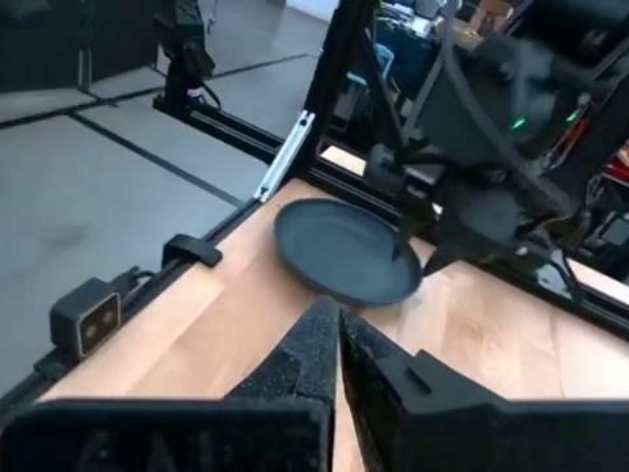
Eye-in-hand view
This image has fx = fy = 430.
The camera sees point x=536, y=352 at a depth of 21 in.
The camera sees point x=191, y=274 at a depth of 17 in.
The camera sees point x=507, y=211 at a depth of 13 in.
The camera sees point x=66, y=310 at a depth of 12 in.
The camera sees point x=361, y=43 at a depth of 22 in.
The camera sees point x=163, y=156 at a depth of 88 in.
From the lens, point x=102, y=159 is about 80 in away.
